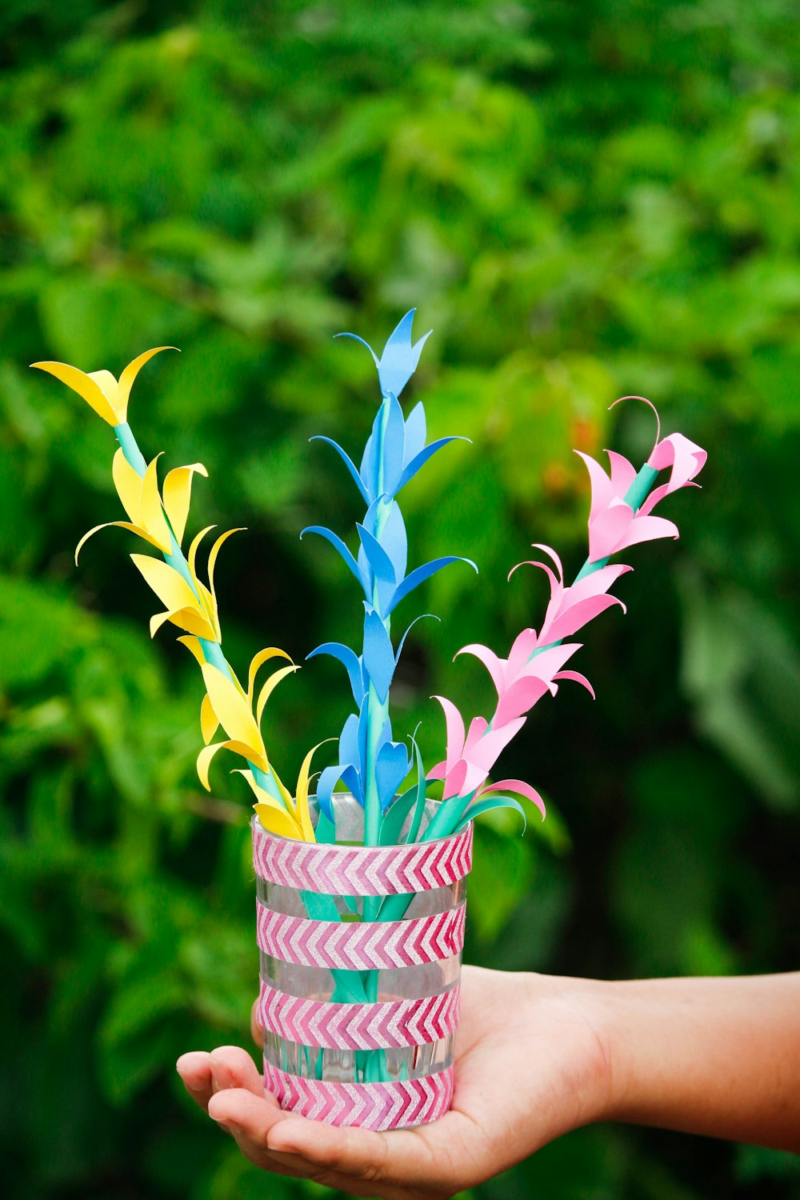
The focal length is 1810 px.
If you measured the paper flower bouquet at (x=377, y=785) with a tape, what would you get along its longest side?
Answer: approx. 10.0 inches
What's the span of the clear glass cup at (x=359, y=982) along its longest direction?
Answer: approx. 3.6 inches
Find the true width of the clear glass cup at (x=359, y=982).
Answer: approx. 2.5 inches
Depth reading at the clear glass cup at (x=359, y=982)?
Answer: approx. 22.4 inches
